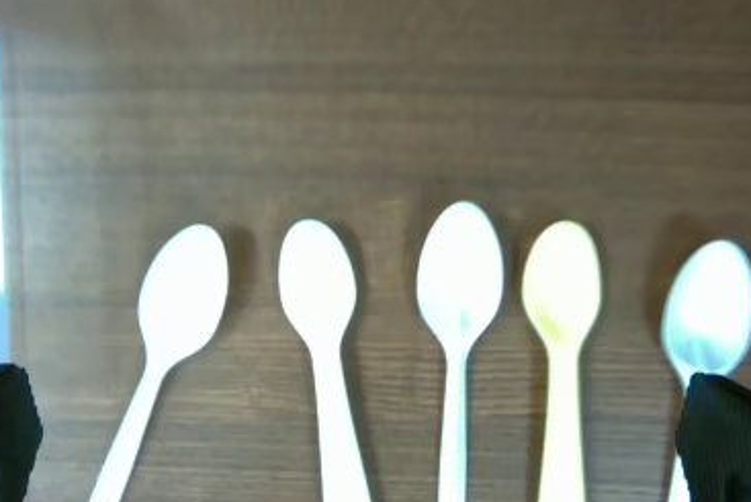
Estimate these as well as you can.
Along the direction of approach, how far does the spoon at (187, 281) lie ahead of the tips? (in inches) 6.8in ahead.
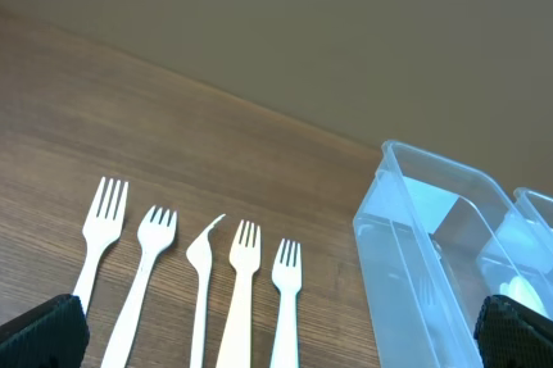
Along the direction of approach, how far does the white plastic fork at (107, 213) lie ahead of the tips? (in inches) 8.4in ahead.
